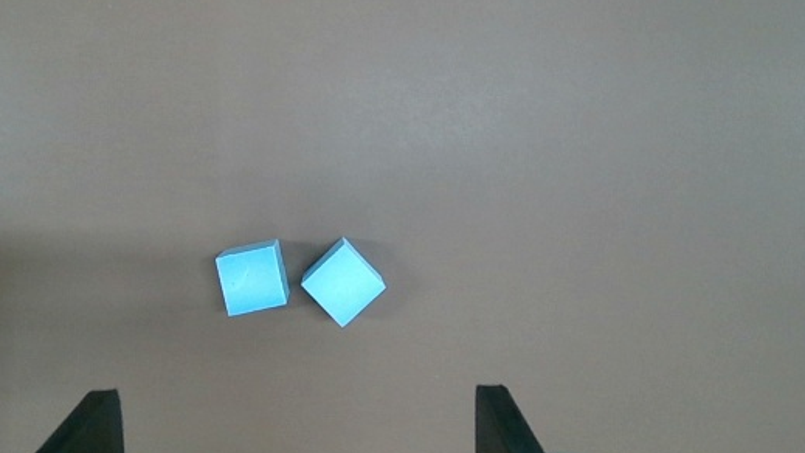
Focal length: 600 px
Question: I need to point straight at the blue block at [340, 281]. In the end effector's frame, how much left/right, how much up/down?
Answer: right by 16 millimetres, down by 93 millimetres

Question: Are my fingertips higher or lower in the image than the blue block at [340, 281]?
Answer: lower

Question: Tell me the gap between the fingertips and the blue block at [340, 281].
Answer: 442 millimetres

